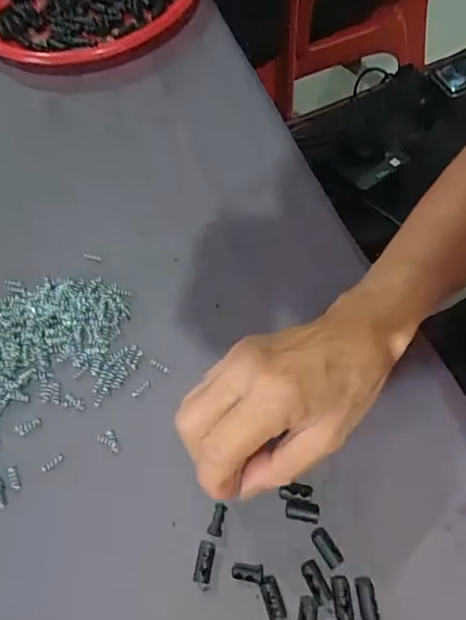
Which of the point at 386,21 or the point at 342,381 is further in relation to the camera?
the point at 386,21

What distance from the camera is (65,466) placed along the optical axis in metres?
0.31

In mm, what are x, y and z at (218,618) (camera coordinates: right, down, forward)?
(-8, 166, 273)

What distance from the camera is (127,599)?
10.99 inches

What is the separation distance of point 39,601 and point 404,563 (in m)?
0.20

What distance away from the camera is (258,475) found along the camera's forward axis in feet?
0.84

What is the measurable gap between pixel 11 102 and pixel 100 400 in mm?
323

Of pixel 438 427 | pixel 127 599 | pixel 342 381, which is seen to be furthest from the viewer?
pixel 438 427

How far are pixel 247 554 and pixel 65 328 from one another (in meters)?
0.19

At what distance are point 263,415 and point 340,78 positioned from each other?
71.5cm

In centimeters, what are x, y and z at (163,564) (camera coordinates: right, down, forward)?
(-3.9, 14.3, 28.6)

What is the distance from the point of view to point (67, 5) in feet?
1.68

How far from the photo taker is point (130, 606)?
0.910ft

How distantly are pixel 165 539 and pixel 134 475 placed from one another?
1.61 inches

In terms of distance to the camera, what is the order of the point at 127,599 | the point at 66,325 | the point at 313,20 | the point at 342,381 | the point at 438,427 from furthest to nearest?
the point at 313,20, the point at 66,325, the point at 438,427, the point at 127,599, the point at 342,381

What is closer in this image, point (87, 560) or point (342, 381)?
point (342, 381)

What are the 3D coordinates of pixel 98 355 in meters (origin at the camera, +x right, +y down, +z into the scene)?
(-0.090, 0.031, 0.344)

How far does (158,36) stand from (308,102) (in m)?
0.44

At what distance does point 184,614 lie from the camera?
0.27m

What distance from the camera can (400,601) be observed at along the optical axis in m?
0.26

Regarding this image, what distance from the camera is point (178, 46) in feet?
1.47

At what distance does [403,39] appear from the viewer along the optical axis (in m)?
0.80

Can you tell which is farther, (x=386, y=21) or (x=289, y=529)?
(x=386, y=21)
